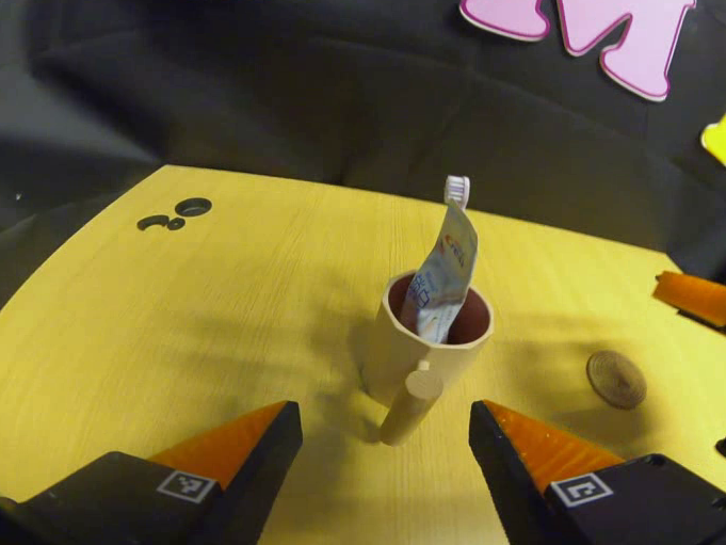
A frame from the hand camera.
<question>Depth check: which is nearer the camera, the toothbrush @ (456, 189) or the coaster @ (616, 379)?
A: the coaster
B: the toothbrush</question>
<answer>B</answer>
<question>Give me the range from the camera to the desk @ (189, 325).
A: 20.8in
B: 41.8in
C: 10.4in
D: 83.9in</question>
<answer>C</answer>
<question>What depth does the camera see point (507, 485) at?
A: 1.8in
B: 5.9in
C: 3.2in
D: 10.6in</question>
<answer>C</answer>
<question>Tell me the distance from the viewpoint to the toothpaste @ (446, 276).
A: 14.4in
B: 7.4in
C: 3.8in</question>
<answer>B</answer>
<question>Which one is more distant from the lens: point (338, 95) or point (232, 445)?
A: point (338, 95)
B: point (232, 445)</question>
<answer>A</answer>
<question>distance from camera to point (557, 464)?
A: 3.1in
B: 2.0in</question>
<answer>A</answer>
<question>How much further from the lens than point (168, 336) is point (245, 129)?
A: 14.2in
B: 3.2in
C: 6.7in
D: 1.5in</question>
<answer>C</answer>
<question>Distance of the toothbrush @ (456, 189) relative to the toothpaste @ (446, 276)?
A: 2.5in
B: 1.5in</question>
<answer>A</answer>
